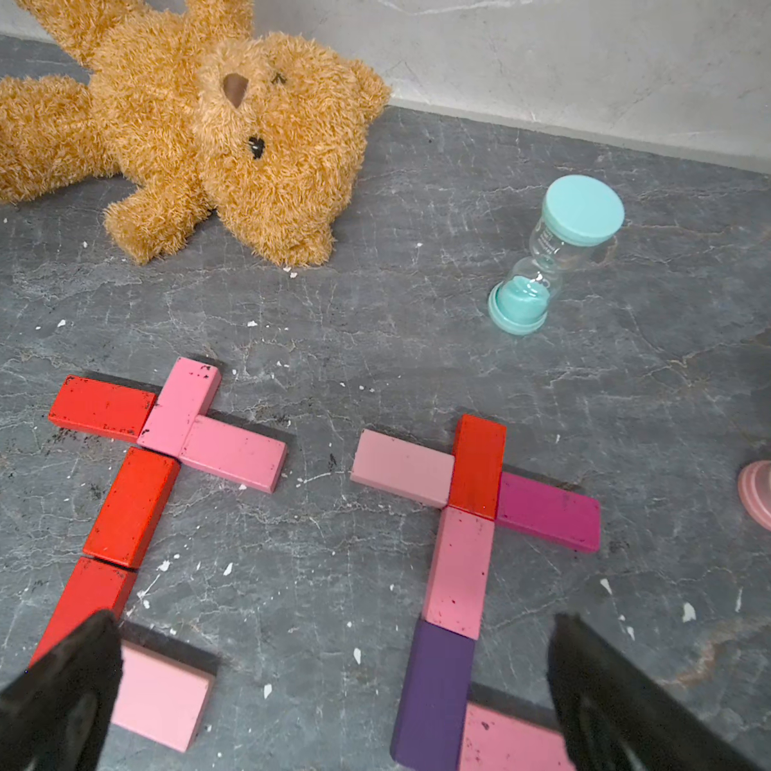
Getting the TCP in line with the teddy bear at pixel 232,121 takes 7.0 cm left and 10.5 cm up.
For the arm to point straight at the purple block at pixel 437,743, its up/down shift in the gripper's own frame is 15.1 cm down.
Horizontally, the pink foot block at pixel 399,467 is offset from the gripper to the right.
